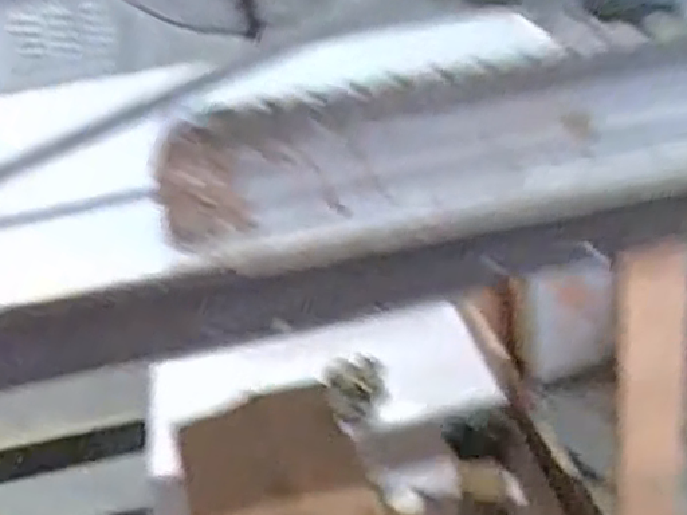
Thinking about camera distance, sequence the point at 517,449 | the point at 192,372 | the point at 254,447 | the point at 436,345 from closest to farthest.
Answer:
the point at 517,449 → the point at 254,447 → the point at 436,345 → the point at 192,372

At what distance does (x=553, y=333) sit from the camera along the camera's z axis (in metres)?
1.964

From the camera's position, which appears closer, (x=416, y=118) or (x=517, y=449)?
(x=416, y=118)

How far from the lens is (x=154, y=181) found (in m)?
0.919

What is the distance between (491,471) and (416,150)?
64.4 centimetres

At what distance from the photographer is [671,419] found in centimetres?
138.1

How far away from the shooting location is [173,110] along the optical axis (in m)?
0.901

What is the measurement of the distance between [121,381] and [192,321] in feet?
3.128

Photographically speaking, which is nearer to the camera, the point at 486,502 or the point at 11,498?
the point at 486,502

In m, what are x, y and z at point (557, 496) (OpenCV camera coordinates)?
(0.307, 0.344, 1.278)

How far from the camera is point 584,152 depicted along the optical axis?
92.4 centimetres

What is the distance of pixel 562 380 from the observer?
2.007 metres

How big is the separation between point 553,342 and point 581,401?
5.74 inches

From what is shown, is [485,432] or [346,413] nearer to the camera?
[485,432]

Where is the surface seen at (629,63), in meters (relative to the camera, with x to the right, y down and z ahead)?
(0.267, -0.181, 0.831)

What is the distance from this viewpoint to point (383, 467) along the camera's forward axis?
143.9 cm

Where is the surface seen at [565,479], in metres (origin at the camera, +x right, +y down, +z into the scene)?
(0.317, 0.317, 1.271)

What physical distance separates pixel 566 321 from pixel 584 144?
106.9 cm

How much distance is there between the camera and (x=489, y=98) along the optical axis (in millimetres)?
837

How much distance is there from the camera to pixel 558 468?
1269 mm

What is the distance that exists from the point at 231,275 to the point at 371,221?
6.01 inches

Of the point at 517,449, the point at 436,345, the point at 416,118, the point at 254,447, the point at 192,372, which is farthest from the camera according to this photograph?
the point at 192,372

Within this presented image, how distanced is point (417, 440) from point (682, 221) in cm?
63.5
